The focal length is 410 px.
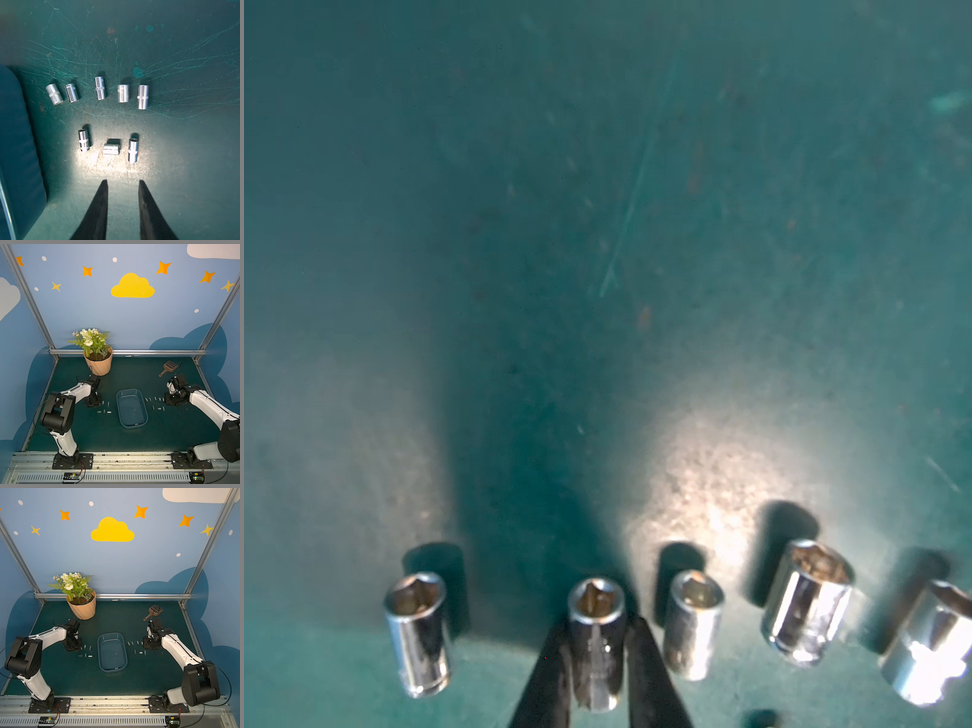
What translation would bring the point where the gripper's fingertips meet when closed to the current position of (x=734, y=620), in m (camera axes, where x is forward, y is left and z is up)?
(0.001, -0.031, -0.003)

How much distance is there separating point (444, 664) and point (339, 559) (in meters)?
0.030

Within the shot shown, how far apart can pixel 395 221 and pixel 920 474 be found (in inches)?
4.26

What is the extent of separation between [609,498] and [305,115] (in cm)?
7.5

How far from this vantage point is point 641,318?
69 mm

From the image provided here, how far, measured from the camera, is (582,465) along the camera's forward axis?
0.078 metres

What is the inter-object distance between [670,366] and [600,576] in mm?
47

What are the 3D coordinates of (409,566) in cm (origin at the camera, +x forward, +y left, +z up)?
(8.2, 4.1, -3.9)

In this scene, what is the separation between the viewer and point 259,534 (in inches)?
3.02

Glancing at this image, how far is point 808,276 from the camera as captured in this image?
7.0 centimetres

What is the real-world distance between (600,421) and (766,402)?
3.1 cm

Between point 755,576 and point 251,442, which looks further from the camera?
point 755,576

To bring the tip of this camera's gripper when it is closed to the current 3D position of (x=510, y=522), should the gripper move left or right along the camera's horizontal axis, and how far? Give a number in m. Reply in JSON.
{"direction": "left", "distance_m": 0.018}

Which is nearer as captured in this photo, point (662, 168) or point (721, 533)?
point (662, 168)

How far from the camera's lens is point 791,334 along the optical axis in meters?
0.073

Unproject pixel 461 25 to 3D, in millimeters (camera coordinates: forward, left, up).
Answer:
(55, 19, 42)

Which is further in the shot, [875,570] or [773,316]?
[875,570]

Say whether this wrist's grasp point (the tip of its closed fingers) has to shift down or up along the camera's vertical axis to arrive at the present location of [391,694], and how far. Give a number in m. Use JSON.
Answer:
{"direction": "down", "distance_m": 0.020}

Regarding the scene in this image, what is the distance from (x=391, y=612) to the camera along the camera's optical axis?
7.6 cm

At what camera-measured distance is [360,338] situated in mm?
67

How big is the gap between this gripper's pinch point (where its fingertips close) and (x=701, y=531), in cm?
3.0

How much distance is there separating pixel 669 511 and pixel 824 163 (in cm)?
6.4

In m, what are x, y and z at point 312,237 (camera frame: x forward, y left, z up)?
(0.061, 0.044, 0.018)

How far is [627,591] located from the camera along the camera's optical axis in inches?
3.50

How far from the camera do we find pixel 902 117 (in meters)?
0.063
